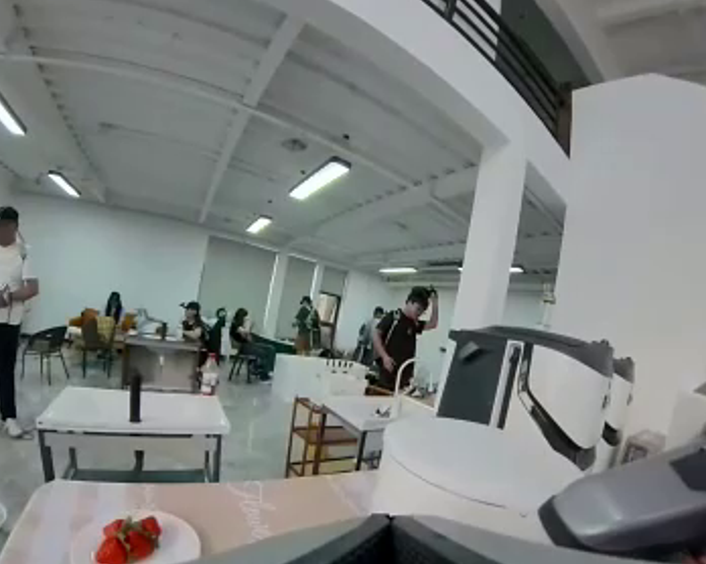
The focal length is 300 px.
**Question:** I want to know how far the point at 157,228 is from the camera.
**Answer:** 5.29 m

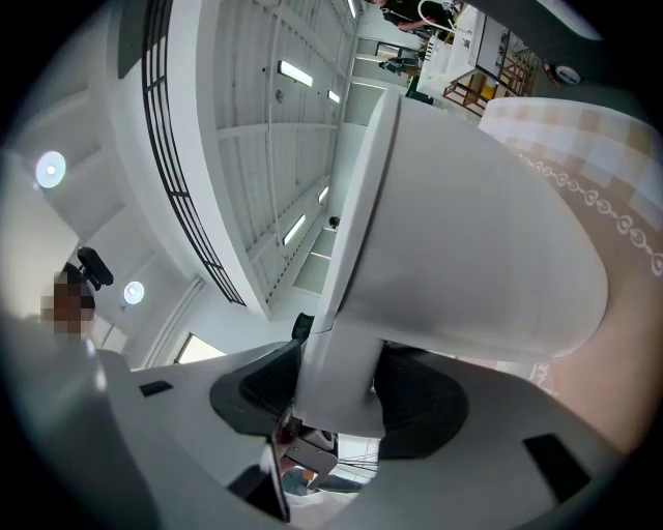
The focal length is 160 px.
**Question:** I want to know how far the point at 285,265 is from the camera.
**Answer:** 4.35 m

